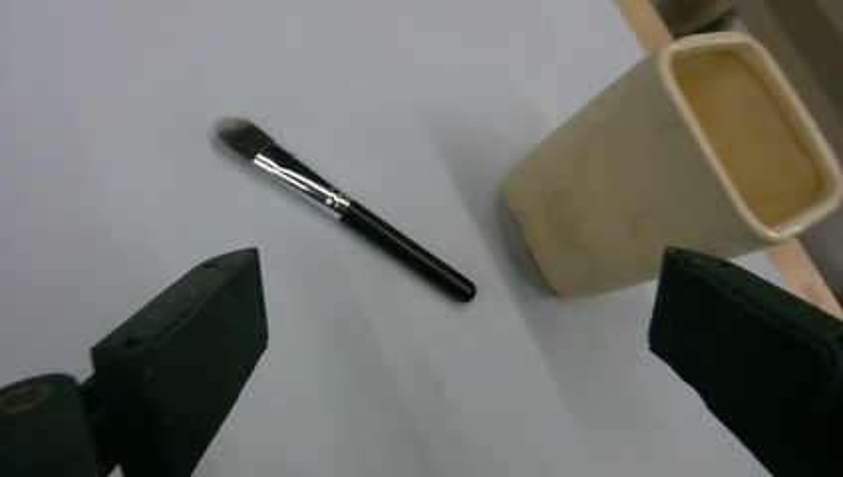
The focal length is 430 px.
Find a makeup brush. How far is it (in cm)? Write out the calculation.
Pixel: (243, 138)
Edge pixels: (222, 122), (472, 297)
Size in pixels = √((472 − 222)² + (297 − 122)²) = 305 px
True size ≈ 14.0 cm
Distance = focal length × true size ÷ size in pixels = 430 × 14.0 ÷ 305 = 19.7 cm
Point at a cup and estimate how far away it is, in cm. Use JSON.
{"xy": [688, 163], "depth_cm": 14.7}
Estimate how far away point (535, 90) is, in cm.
28.5
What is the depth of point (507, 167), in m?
0.252
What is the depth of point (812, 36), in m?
1.040
